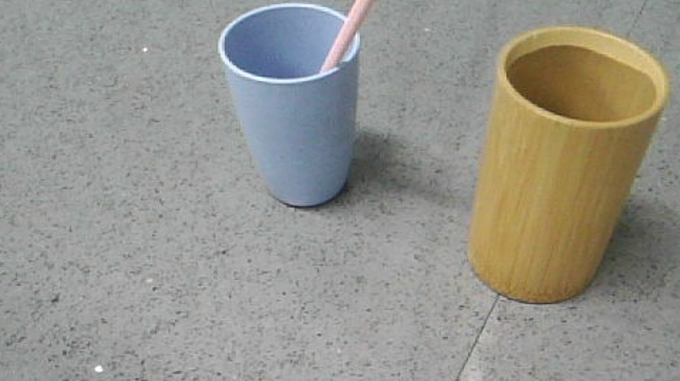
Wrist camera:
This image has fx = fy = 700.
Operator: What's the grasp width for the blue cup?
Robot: Approximately 2.7 inches.
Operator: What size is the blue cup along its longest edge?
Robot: Approximately 4.7 inches.
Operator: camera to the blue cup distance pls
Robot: Approximately 15.1 inches.
